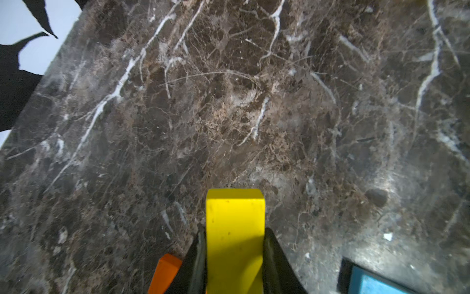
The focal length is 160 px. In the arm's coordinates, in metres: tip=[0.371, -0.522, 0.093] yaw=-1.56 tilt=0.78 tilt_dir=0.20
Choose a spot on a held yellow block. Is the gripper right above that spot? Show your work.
Held yellow block: pixel (235, 208)
Where the gripper would land: (231, 235)
Offset right in the picture ≈ 0.005 m
Offset up in the picture ≈ 0.015 m
Picture right, in the arm's axes = (cos(yaw), sin(yaw)) = (cos(-1.56), sin(-1.56)) = (0.011, -1.000)
Picture up, in the arm's axes = (-sin(yaw), cos(yaw)) = (1.000, 0.011)
Move = offset right * picture right + offset up * picture up = 0.005 * (0.011, -1.000) + 0.015 * (1.000, 0.011) = (0.015, -0.005) m
Target = tip + move = (0.371, -0.522) + (0.015, -0.005) = (0.386, -0.527) m
Length of the move = sqrt(0.015^2 + (-0.005)^2) = 0.016 m
Lined up (within 0.02 m)? 0.016 < 0.02, so yes
